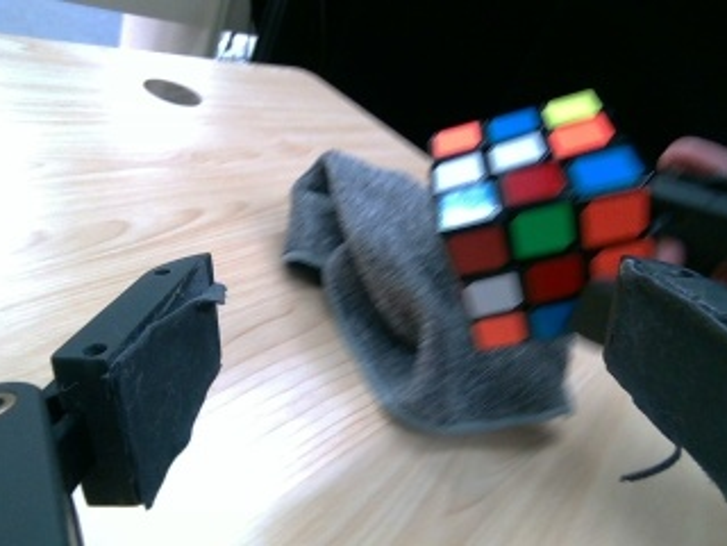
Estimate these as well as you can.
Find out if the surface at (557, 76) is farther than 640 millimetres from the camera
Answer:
yes
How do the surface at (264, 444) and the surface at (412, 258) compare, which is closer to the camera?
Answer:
surface at (264, 444)
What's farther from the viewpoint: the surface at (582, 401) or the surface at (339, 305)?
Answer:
surface at (582, 401)
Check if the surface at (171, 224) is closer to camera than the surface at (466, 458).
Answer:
no
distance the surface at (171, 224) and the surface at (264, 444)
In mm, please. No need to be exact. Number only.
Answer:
149
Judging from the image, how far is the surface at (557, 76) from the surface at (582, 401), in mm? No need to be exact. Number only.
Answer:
967
